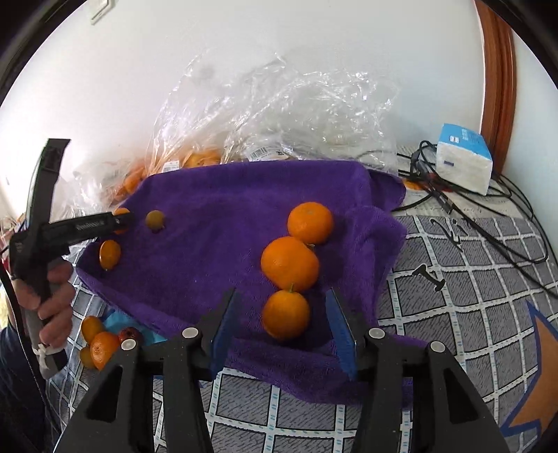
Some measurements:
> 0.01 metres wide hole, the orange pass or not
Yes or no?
No
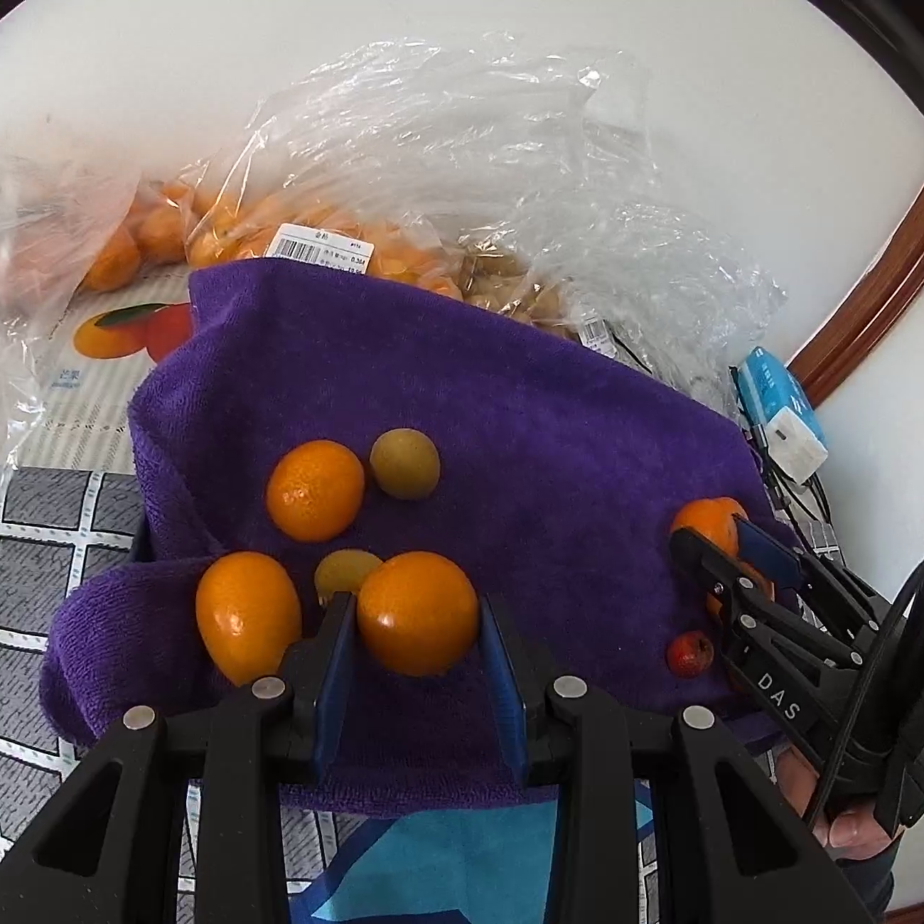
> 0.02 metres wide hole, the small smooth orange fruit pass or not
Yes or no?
No
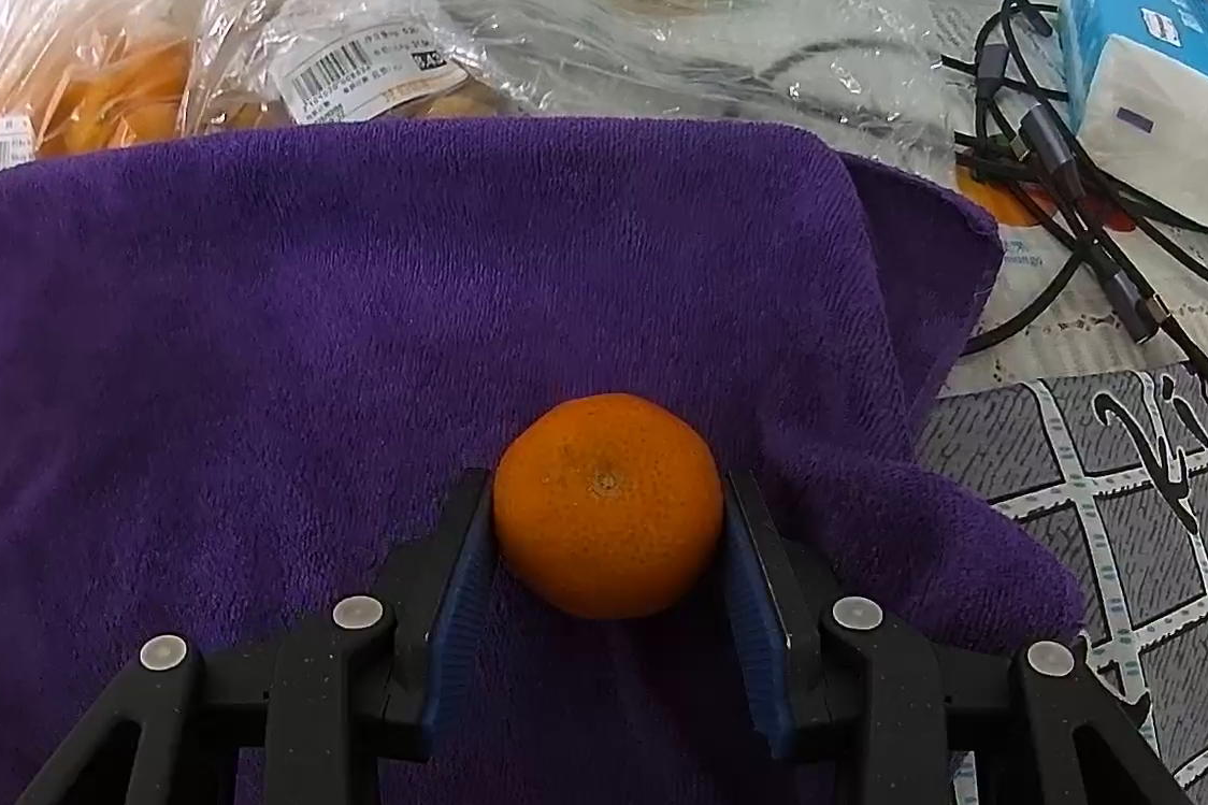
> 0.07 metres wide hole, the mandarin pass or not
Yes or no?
Yes
